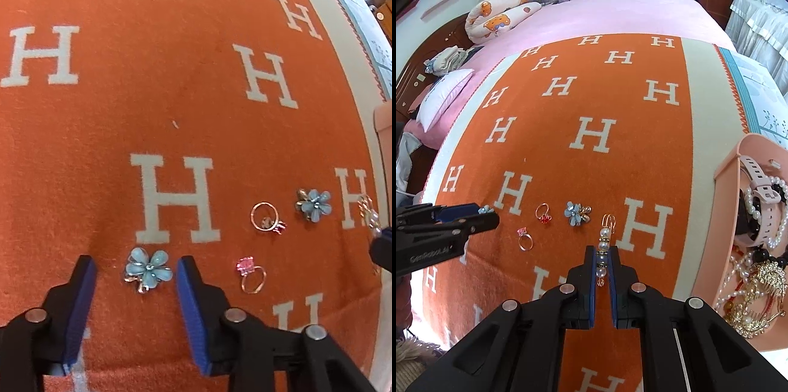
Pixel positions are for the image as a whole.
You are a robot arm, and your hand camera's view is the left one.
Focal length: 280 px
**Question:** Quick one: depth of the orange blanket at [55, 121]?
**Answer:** It's roughly 0.131 metres from the lens.

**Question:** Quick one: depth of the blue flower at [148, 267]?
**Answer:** It's roughly 0.138 metres from the lens.

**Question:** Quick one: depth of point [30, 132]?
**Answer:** It's roughly 0.125 metres from the lens.

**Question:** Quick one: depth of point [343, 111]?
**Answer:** It's roughly 0.231 metres from the lens.

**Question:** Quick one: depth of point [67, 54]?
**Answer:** It's roughly 0.139 metres from the lens.

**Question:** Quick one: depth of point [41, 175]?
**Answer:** It's roughly 0.124 metres from the lens.

